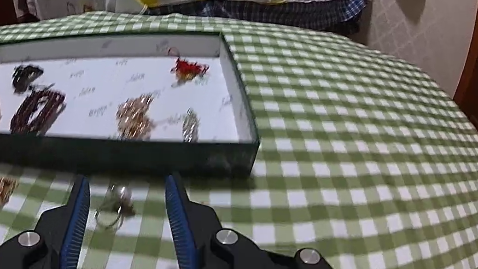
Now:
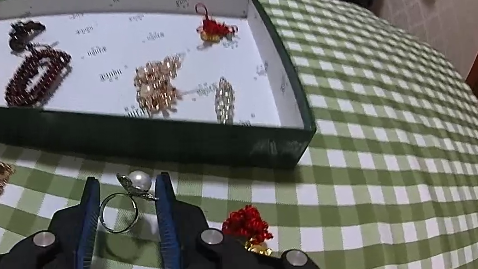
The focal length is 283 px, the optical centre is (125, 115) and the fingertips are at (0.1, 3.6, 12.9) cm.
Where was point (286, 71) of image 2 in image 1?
[242, 99]
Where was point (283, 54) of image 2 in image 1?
[241, 85]
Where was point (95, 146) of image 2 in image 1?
[83, 164]
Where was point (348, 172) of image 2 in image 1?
[301, 179]
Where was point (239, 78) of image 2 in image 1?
[205, 108]
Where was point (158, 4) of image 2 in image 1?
[141, 49]
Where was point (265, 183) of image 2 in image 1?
[222, 189]
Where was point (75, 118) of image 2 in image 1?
[67, 142]
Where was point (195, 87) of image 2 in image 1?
[166, 118]
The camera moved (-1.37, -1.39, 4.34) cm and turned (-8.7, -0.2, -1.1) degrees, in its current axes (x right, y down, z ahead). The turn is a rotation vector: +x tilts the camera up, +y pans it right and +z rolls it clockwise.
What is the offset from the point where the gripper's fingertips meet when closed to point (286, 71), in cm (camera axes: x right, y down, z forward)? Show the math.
Match in image 1: (242, 99)
Lens distortion: too large to triangulate
Depth by eye ≈ 17.1 cm
Right of the camera ≈ 11.1 cm
Down from the camera ≈ -3.1 cm
Offset = (right, down, depth) − fingertips = (11.1, -3.1, 17.1) − (0.1, 3.6, 12.9) = (11.0, -6.7, 4.2) cm
Would closing now pinch that exact spot? no
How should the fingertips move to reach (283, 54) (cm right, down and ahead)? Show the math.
Match in image 1: (241, 85)
Lens distortion: too large to triangulate
Depth by eye ≈ 17.8 cm
Right of the camera ≈ 11.5 cm
Down from the camera ≈ -4.4 cm
Offset = (right, down, depth) − fingertips = (11.5, -4.4, 17.8) − (0.1, 3.6, 12.9) = (11.4, -8.0, 4.9) cm
Would closing now pinch that exact spot? no
